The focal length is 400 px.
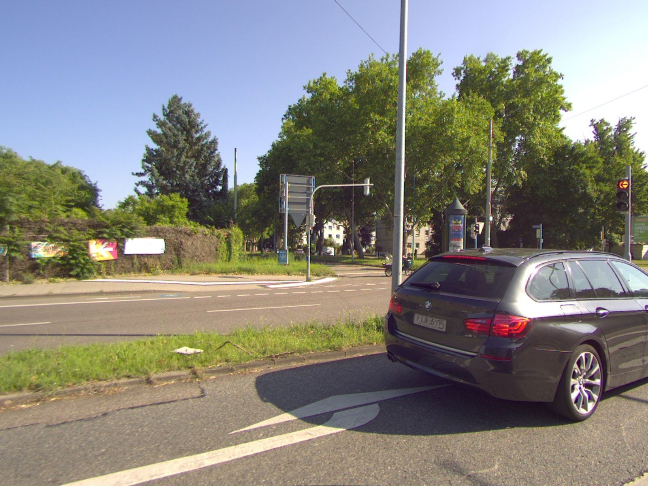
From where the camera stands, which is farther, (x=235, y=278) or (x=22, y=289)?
(x=235, y=278)

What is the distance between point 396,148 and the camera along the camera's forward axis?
658 centimetres

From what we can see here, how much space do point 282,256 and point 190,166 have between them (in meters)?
18.4

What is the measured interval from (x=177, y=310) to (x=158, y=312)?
1.34ft

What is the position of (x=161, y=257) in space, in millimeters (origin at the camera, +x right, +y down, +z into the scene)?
(-8039, 693, 19994)

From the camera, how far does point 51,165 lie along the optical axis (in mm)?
43109

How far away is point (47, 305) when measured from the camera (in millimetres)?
9425

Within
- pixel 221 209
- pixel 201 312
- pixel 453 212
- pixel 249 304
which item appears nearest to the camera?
pixel 201 312

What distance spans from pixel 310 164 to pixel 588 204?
33.1m

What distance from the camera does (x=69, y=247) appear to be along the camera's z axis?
631 inches

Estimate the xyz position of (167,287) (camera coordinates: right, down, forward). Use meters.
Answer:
(-5.49, 1.52, 14.18)

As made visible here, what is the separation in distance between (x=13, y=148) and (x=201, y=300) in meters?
41.8

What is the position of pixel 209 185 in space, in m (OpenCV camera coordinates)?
(-11.09, -5.31, 38.91)

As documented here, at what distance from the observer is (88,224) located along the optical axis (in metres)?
16.9

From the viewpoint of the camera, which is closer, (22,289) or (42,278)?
(22,289)

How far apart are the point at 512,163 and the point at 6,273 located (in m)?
46.3

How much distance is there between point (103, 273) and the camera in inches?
672

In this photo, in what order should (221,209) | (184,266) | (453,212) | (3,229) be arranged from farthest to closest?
(221,209) → (453,212) → (184,266) → (3,229)

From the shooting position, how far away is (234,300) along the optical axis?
1053cm

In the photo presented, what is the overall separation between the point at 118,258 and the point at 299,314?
12.8 m

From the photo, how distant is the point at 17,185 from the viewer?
574 inches

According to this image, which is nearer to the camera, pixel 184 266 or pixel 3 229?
pixel 3 229

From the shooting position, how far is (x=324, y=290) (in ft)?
43.7
